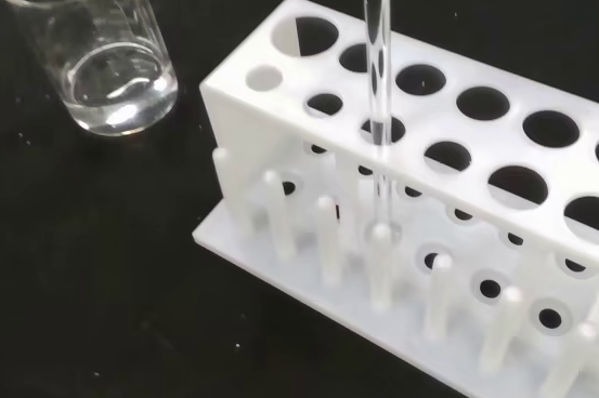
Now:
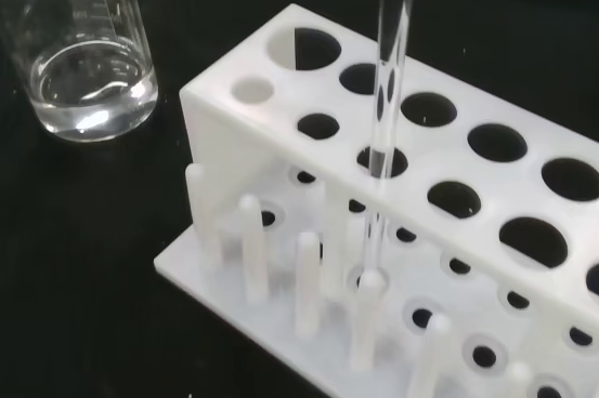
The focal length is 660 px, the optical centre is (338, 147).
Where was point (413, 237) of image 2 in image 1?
[418, 192]
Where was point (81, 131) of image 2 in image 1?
[113, 126]
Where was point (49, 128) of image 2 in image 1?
[83, 125]
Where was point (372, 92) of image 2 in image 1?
[366, 70]
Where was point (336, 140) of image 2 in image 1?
[341, 115]
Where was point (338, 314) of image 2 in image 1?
[358, 264]
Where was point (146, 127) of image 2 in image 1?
[171, 117]
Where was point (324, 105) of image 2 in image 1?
[328, 85]
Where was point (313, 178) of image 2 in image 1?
[324, 151]
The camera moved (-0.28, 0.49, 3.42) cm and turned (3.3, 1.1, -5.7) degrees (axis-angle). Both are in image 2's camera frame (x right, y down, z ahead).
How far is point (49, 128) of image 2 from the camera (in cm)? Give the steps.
Match in image 1: (83, 125)
Lens distortion: small
Corrected for the turn = (83, 125) rotated by (-3.3, -1.1, 5.7) degrees = (70, 137)
Parallax in x = 70 − 49 = 21 px
Pixels from centre = 70 − 338 = -268 px
Depth = (focal length × move right − pixels from centre × move ahead) ÷ parallax = (660 × (-0.28) − (-268) × 3.42) ÷ 21 = (-184.8 − (-916.56)) ÷ 21 = 731.76 ÷ 21 = 34.8 cm
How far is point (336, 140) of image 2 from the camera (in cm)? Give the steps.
Match in image 1: (341, 115)
Lens distortion: small
Corrected for the turn = (341, 115) rotated by (-3.3, -1.1, 5.7) degrees = (330, 153)
Parallax in y = 153 − 140 = 13 px
Pixels from centre = 153 − 147 = 6 px
Depth = (focal length × move down − pixels from centre × move ahead) ÷ parallax = (660 × 0.49 − 6 × 3.42) ÷ 13 = (323.4 − 20.52) ÷ 13 = 302.88 ÷ 13 = 23.3 cm
